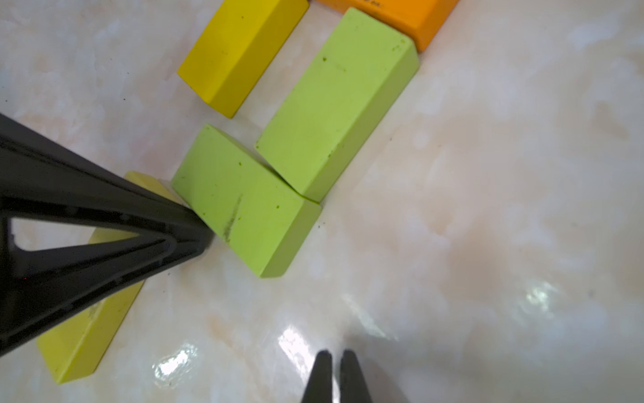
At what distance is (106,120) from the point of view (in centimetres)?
19.0

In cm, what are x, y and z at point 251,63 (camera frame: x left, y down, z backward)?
(3.0, -5.6, -13.5)

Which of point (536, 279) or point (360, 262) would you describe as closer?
point (536, 279)

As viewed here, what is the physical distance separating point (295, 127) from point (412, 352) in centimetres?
8.0

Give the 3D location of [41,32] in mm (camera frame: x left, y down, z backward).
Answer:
(218, -123, -252)

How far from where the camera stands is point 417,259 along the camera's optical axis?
0.320 ft

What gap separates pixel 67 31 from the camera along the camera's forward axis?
23.4 cm

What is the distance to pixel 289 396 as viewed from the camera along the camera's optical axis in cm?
10.7

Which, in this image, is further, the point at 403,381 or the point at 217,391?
the point at 217,391

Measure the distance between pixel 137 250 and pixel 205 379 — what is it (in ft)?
0.178

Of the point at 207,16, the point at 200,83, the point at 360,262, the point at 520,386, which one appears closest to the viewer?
the point at 520,386

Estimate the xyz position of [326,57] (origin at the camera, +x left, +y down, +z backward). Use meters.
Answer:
(-0.002, -0.048, -0.110)

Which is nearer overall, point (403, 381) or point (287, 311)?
point (403, 381)

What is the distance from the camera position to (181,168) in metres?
0.134

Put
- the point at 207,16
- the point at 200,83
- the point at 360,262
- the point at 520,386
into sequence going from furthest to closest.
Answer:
1. the point at 207,16
2. the point at 200,83
3. the point at 360,262
4. the point at 520,386

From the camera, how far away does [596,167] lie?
0.266 ft

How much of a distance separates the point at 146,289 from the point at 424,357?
12.7cm

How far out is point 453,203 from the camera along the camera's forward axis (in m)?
0.096

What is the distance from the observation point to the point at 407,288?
9.7 centimetres

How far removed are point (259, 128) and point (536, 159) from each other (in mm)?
106

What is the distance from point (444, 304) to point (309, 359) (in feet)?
0.164

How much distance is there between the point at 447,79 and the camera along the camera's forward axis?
0.104 meters
